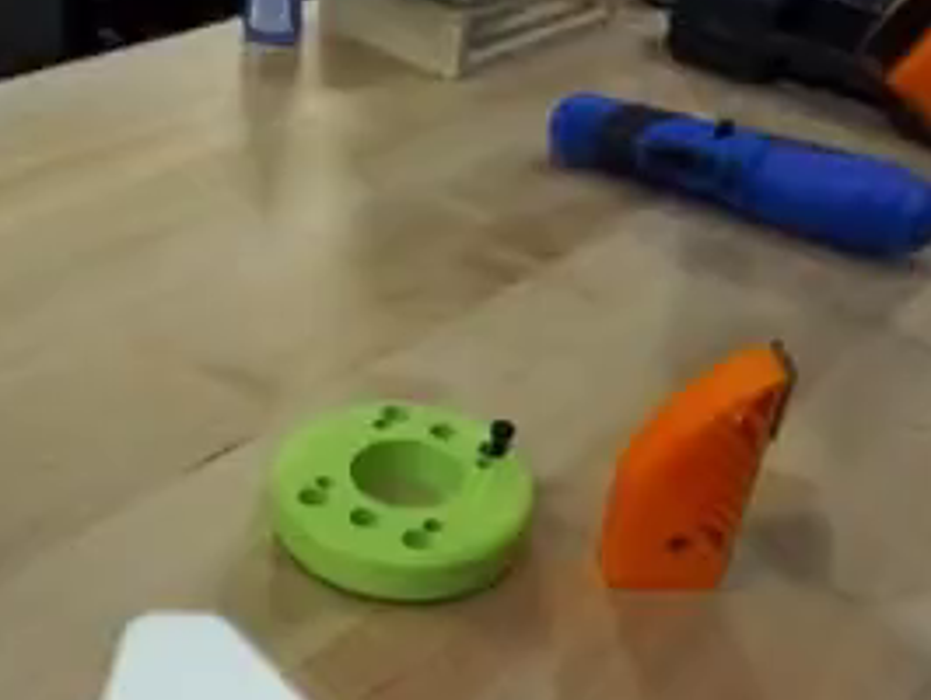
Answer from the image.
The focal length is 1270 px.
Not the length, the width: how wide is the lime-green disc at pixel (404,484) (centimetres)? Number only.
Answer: 8.6
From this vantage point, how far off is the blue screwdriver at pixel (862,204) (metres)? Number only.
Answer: 0.626
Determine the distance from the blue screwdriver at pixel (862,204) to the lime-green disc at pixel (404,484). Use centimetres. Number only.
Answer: 31.2
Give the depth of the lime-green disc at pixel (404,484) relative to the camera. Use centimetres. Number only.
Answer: 44.9
